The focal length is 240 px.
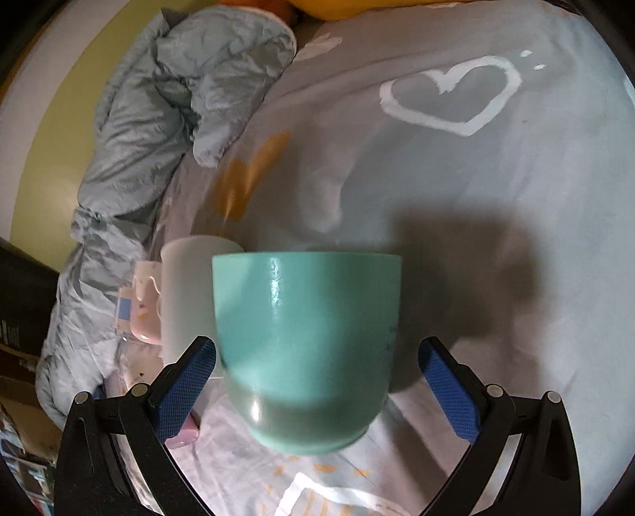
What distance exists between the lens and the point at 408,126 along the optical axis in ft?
0.52

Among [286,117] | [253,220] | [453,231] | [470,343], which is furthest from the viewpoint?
[286,117]

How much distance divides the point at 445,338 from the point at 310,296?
85 millimetres

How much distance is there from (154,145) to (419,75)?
1.700 feet

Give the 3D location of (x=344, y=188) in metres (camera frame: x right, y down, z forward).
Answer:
(0.021, -0.061, 0.181)

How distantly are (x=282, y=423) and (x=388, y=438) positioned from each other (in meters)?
0.08

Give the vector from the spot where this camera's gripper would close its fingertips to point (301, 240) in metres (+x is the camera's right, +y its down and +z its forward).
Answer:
(-0.014, -0.058, 0.063)

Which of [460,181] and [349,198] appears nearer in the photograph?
[460,181]

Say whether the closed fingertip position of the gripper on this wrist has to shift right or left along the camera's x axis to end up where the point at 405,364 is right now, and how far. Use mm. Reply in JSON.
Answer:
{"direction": "right", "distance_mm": 48}

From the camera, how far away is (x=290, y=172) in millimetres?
225

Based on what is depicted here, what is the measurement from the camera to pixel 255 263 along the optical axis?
0.257 ft

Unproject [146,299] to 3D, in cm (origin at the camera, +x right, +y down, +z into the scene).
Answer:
(-18.5, 3.4, 21.6)

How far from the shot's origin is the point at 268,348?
0.08 metres

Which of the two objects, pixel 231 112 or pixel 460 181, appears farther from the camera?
pixel 231 112

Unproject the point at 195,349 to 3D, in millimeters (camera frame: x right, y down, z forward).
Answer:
(-53, 36, 93)

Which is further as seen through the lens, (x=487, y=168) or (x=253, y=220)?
(x=253, y=220)

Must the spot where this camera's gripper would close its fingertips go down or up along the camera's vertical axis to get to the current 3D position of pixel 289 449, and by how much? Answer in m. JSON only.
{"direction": "down", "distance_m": 0.041}

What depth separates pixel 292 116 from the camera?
10.22 inches

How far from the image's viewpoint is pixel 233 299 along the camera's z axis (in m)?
0.09

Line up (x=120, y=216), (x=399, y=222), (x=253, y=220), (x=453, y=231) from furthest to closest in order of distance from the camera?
(x=120, y=216) > (x=253, y=220) > (x=399, y=222) > (x=453, y=231)

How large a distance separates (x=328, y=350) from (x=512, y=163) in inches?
6.12

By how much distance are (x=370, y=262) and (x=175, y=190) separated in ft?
1.60

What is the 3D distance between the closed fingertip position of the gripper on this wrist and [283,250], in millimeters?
92

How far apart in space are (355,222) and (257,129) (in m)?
0.24

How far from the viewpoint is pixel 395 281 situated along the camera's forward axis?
0.313 feet

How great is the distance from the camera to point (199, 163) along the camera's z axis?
35.4 centimetres

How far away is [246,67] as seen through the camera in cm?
32.7
